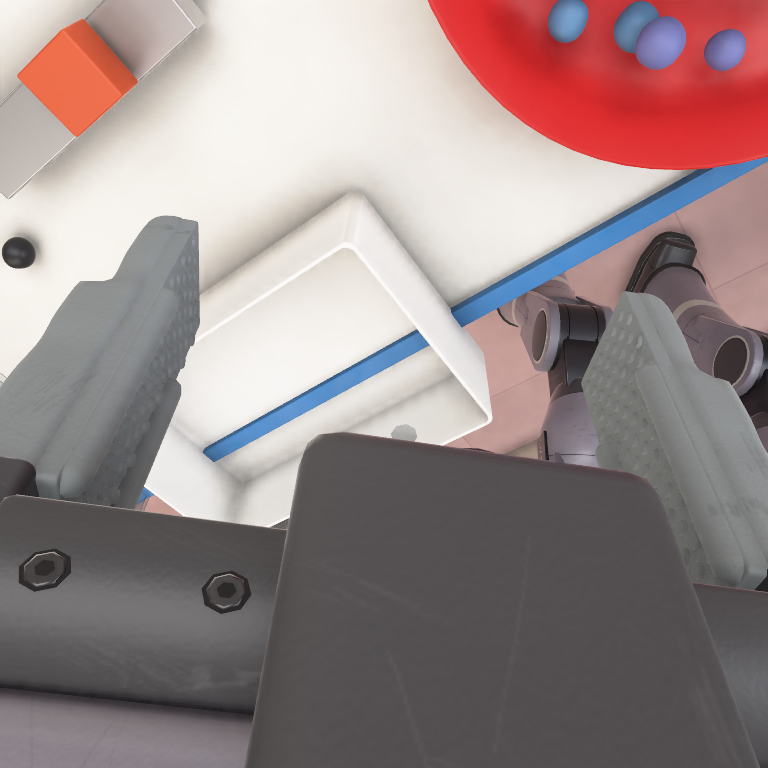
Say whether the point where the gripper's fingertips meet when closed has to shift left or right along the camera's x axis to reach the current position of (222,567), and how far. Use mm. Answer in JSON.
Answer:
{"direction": "left", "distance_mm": 22}

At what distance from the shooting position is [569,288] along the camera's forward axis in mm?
1180

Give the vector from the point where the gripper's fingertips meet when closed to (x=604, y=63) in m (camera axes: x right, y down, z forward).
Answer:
(0.155, -0.214, 0.330)

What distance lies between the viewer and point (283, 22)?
49.9 centimetres

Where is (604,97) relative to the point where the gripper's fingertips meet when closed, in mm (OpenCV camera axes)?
(156, -190, 331)

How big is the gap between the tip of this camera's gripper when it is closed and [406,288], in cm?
40.8

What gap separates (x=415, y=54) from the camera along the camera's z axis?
51.0cm

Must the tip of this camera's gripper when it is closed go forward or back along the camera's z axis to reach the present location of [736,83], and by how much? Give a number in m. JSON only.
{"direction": "forward", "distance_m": 0.328}

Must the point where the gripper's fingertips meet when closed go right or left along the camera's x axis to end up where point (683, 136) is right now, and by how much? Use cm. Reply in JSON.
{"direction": "right", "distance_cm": 20.9}

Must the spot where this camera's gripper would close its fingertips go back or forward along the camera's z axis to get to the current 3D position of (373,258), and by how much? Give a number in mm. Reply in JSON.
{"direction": "forward", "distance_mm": 367}

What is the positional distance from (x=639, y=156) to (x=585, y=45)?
90 millimetres

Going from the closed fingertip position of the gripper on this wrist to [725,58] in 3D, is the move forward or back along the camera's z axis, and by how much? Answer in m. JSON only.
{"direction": "forward", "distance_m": 0.282}

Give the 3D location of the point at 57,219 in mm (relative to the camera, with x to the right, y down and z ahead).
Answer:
(-295, -149, 607)

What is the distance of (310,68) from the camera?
51.9 centimetres

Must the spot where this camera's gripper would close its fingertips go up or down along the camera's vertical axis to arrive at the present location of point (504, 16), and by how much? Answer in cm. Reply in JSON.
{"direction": "up", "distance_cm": 23.5}

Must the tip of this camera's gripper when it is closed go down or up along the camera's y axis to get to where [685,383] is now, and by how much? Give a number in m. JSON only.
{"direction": "down", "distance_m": 0.018}

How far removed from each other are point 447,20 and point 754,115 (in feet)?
0.761

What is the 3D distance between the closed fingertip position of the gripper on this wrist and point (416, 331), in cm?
50.4

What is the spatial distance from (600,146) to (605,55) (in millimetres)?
73

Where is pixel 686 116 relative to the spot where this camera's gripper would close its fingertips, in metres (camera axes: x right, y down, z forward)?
(0.214, -0.176, 0.329)
